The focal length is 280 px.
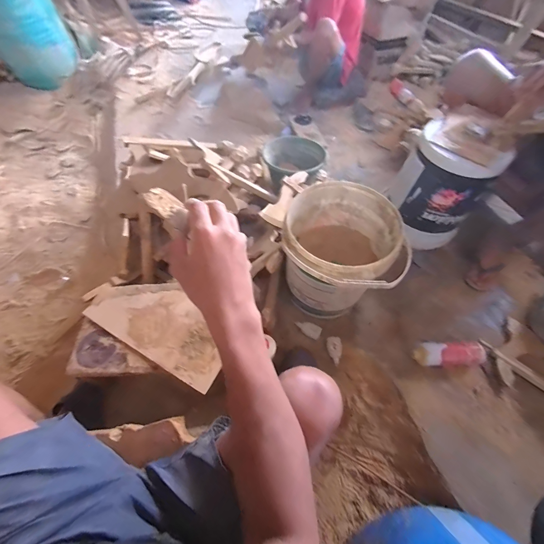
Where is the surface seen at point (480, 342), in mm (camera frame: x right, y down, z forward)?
(643, 216, 848)

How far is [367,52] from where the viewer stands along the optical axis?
5.552ft

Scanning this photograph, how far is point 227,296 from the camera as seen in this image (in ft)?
0.956

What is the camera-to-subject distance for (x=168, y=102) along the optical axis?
1.628 meters

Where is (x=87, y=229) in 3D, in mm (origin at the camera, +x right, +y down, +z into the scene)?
(-789, -183, 1180)

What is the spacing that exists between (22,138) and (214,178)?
1.487 meters

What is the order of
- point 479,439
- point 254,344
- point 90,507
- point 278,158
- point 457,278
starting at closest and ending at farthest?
point 254,344
point 90,507
point 479,439
point 457,278
point 278,158

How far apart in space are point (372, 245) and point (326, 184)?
9.03 inches

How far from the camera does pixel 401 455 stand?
755 mm

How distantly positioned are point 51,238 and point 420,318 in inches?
58.03

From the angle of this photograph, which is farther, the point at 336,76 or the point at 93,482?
the point at 336,76

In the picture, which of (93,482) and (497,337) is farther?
(497,337)

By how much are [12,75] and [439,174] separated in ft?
8.396

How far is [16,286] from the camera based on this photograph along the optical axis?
1042 millimetres

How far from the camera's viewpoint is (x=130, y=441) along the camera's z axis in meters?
0.560

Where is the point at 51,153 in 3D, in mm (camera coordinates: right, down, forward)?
(-1178, -635, 1476)

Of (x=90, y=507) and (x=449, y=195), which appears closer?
(x=90, y=507)

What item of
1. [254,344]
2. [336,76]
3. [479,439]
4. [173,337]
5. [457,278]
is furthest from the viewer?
[336,76]

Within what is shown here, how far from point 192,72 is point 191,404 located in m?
1.771

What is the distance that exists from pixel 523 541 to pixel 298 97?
1936 millimetres

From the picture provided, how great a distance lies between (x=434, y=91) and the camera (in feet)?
5.671

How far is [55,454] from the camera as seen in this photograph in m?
0.458

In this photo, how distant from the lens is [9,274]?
1.076 m
